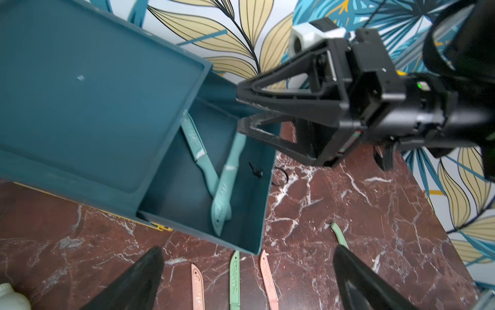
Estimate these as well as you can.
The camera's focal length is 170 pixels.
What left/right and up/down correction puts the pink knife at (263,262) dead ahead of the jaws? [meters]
0.035 metres right and 0.259 metres down, then it's aligned.
